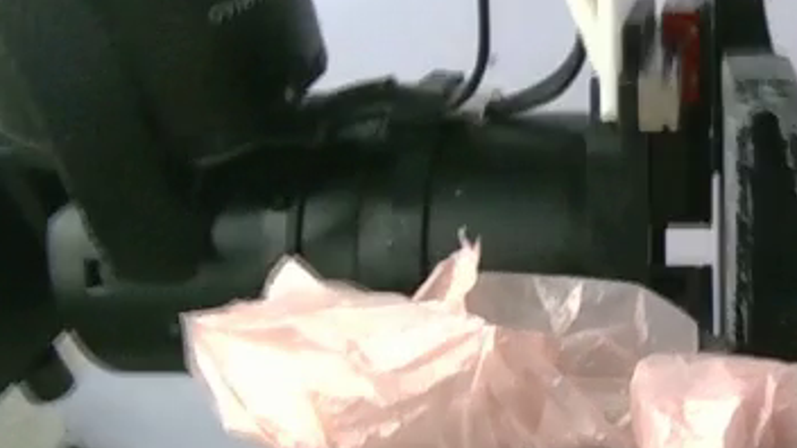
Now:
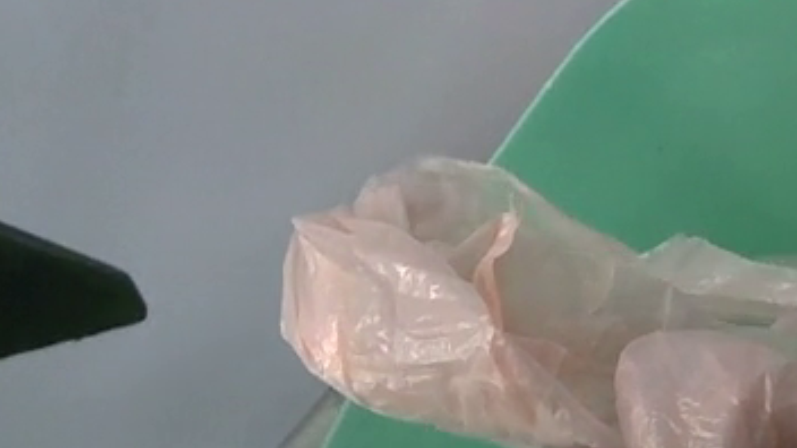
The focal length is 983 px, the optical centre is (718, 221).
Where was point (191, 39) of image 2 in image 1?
hidden
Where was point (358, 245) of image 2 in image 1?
moved
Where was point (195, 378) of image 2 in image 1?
out of view
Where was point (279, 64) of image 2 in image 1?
hidden
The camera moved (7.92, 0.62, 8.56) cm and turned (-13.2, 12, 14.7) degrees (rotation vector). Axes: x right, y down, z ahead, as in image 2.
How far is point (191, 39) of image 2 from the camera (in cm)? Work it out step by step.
Match in image 1: hidden, so can't triangulate
Estimated depth ≈ 54.5 cm
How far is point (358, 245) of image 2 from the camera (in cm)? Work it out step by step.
Match in image 1: it moved, so can't triangulate
Estimated depth ≈ 11.2 cm
